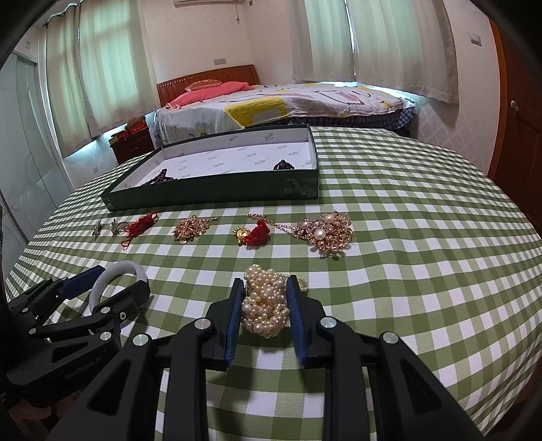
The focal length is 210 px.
How much farther from the camera is the spot at pixel 331,112 than the spot at pixel 292,131? Report lengths in inches. Reply in plain English.
About 14.6 in.

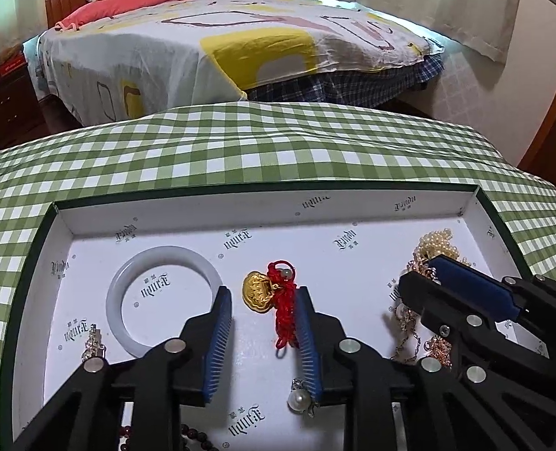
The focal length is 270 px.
How much farther from the camera is the spot at pixel 319,355 than the spot at pixel 450,404? Report lengths in inches. Reply in plain English.
About 1.0 in.

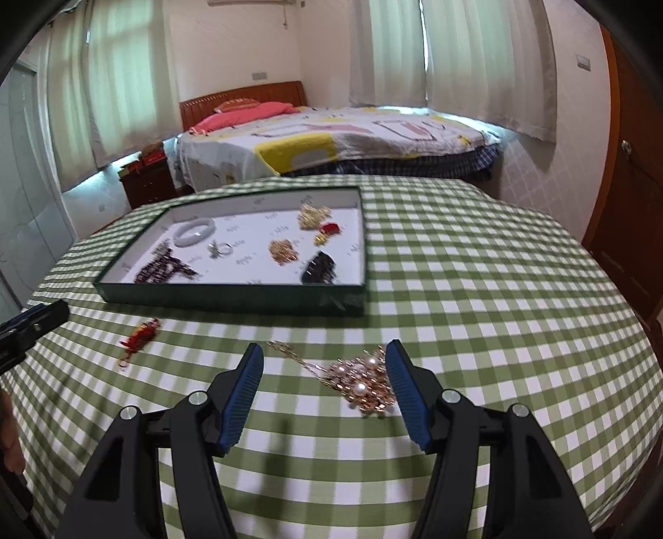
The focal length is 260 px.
How much farther from the camera is the spot at pixel 221,111 than the spot at pixel 310,248? Report lengths in inches. Reply in plain English.
About 57.8 in.

